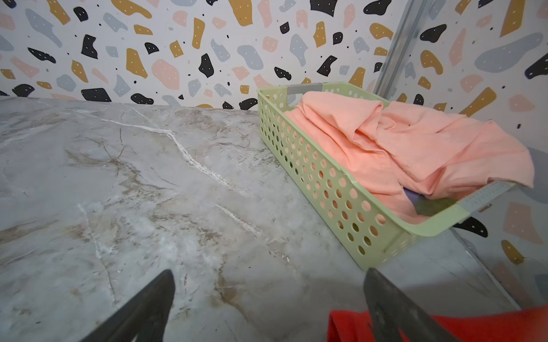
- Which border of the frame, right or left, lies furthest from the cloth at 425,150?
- left
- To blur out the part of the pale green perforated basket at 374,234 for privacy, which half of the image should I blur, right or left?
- right
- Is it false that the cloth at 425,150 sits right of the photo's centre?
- no
